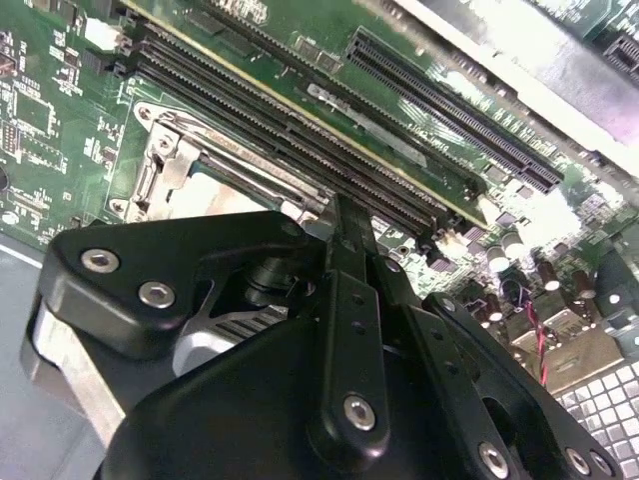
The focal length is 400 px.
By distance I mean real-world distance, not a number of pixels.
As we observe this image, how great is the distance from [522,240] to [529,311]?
3.1 cm

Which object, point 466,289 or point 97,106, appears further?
point 466,289

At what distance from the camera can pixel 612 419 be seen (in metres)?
0.15

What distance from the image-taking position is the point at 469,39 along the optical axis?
0.07 meters

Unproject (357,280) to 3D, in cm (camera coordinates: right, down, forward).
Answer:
(1.0, 1.1, 10.2)

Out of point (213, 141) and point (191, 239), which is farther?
point (213, 141)

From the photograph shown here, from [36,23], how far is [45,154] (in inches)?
2.38

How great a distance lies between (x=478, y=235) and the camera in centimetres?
15.3

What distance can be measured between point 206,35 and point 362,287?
9.8 centimetres

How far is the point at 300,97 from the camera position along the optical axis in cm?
13.9

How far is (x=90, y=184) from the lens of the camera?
0.631ft

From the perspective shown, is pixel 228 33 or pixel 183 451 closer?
pixel 183 451

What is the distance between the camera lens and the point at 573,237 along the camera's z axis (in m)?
0.17

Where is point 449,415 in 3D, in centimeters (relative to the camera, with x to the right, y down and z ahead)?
(2.4, 3.3, 7.2)

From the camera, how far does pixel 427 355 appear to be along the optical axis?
86 millimetres

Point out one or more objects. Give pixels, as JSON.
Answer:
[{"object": "slot rows", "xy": [301, 120]}]

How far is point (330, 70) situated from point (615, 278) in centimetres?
14.7

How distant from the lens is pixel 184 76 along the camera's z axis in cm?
15.1
